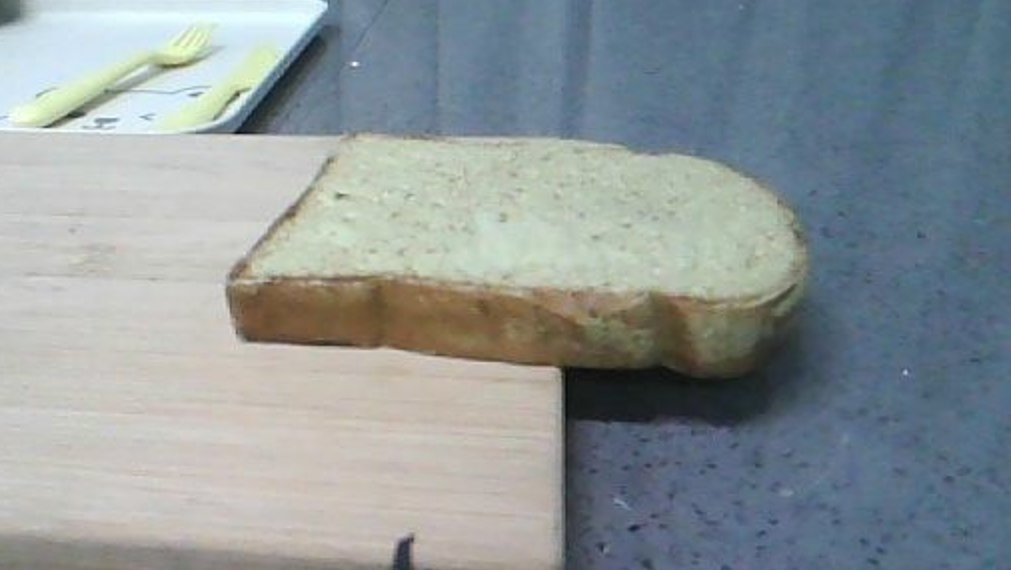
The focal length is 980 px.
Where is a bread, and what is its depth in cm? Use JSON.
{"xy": [494, 249], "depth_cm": 25.8}
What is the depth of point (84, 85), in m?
0.477
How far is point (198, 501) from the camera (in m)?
0.203
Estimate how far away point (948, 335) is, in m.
0.278
